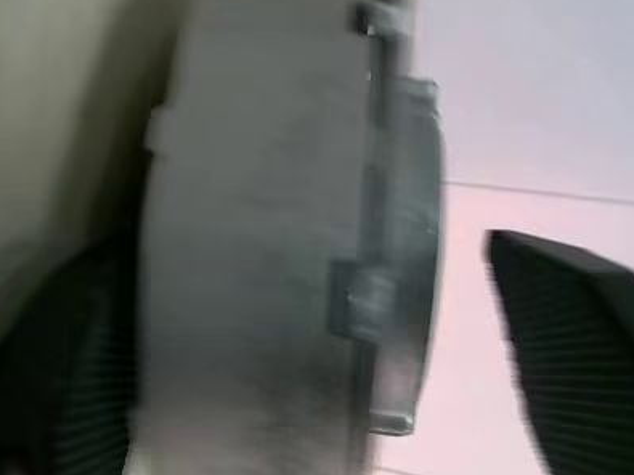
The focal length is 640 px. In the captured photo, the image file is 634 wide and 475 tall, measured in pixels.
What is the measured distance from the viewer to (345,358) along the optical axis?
0.080 metres

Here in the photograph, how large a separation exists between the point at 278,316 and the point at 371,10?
4.6 centimetres

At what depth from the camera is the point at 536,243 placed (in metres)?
0.097

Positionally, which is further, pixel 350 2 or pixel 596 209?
pixel 596 209

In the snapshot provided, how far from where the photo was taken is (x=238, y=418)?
0.268 feet

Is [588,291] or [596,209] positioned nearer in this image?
[588,291]

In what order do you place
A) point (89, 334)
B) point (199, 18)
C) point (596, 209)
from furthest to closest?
1. point (596, 209)
2. point (199, 18)
3. point (89, 334)

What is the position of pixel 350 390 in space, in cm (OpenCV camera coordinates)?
(0.4, 1.9, 8.2)

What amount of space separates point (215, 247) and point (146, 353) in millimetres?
16

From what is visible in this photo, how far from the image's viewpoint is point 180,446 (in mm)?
85

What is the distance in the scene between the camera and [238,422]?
0.082 m

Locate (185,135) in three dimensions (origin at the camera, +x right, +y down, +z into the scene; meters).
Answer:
(-0.016, -0.012, 0.077)

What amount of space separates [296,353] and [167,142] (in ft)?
0.099

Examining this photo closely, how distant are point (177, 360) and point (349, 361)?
0.069 feet

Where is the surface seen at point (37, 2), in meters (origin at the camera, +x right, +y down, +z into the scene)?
(-0.035, -0.030, 0.075)

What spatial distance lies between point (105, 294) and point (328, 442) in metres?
0.035

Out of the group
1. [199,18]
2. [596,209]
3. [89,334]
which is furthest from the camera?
[596,209]

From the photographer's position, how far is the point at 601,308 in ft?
0.249

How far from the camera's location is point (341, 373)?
0.264ft

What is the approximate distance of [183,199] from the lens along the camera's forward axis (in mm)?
74

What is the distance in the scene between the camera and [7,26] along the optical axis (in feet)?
0.233

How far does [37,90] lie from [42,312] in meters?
0.029
